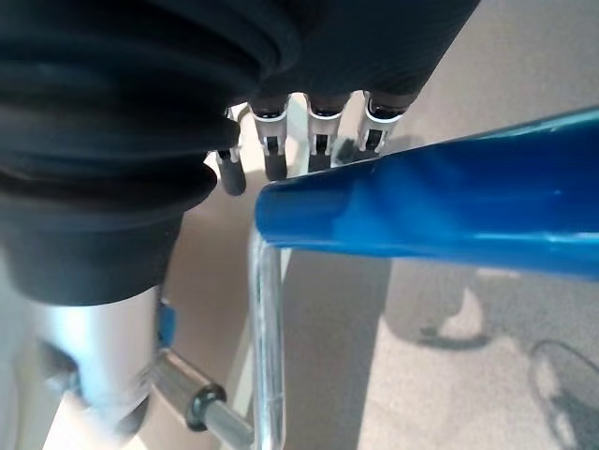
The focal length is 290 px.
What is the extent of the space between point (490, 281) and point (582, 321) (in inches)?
4.15

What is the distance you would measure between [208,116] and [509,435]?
0.492 m

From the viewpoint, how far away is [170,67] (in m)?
0.055

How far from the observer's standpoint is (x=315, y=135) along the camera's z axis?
0.165m

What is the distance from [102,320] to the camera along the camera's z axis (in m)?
0.140

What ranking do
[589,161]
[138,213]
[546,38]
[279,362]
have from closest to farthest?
1. [589,161]
2. [138,213]
3. [279,362]
4. [546,38]

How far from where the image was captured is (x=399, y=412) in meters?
0.449

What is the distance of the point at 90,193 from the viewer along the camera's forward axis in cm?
6.5

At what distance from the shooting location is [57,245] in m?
0.098

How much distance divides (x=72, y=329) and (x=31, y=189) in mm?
104

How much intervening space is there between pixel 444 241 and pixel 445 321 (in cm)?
44.0

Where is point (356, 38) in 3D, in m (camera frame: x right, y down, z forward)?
(0.017, -0.048, 0.071)

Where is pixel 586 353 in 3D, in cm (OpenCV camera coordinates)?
(35.7, 13.5, 34.3)

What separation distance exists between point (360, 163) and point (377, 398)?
1.598 ft

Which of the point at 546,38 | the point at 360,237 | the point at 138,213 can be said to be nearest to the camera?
the point at 138,213

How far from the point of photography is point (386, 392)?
0.470 m

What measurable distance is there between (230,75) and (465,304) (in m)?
0.488

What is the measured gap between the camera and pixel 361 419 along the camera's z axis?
0.481 m

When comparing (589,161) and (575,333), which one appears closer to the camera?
(589,161)

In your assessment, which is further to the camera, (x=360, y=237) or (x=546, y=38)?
(x=546, y=38)

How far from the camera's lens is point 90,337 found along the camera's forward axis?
0.145 metres

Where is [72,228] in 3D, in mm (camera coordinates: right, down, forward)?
(-49, -3, 69)

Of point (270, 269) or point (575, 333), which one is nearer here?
point (270, 269)
